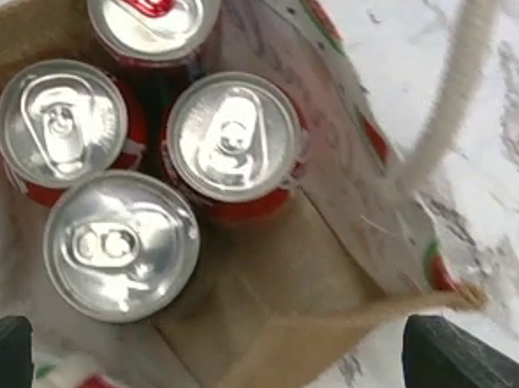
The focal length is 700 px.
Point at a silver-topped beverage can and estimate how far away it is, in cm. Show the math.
Position in the image: (124, 230)
Edges: (78, 309), (162, 182)
Size in pixels = sqrt((162 - 78)^2 + (309 - 182)^2) = 152 px
Physical size: about 5.4 cm
Depth = focal length * physical size / size in pixels = 700 * 5.4 / 152 = 24.9 cm
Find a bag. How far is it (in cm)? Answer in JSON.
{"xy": [299, 283], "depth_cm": 39.1}
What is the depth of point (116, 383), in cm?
25.7
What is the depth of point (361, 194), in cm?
32.4
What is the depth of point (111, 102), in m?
0.28
